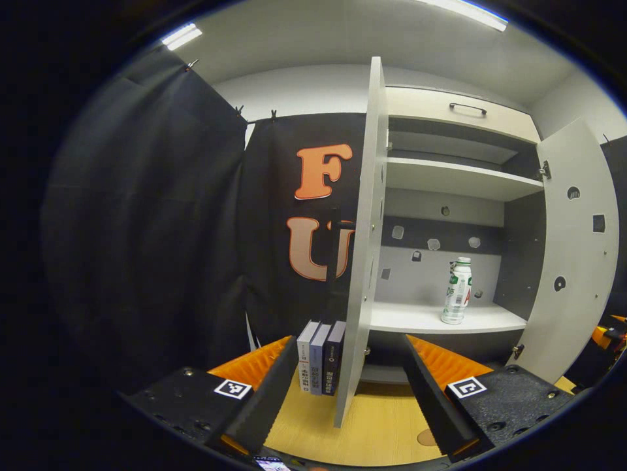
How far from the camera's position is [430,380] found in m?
0.07

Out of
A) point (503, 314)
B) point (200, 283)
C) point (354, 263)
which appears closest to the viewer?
point (354, 263)

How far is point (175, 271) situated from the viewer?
2.073 ft

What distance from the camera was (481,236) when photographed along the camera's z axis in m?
0.58

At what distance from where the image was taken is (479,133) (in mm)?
401

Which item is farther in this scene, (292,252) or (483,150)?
(292,252)

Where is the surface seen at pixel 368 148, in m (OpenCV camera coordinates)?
(0.061, -0.117, 0.221)

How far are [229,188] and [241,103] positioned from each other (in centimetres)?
87.9

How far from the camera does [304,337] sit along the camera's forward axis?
1.636ft

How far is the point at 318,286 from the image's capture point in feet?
3.04

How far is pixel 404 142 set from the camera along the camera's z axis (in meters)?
0.61

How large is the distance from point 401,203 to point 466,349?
2.101 ft

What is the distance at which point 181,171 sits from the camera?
647 mm

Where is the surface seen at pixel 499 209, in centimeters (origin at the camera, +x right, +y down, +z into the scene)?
(69.9, -12.3, 55.7)

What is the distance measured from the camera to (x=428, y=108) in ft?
1.38

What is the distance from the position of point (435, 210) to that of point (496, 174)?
0.29m

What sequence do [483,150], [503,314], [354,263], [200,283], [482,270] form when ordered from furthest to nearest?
[200,283]
[482,270]
[483,150]
[503,314]
[354,263]

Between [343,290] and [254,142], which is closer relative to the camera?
[343,290]

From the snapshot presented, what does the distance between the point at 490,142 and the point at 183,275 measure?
1188 millimetres

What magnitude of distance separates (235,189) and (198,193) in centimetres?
25.3

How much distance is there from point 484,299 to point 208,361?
1.20 metres

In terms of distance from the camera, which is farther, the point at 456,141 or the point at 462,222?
the point at 462,222

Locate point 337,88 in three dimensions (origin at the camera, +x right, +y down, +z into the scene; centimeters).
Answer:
(9.8, -108.3, 103.7)
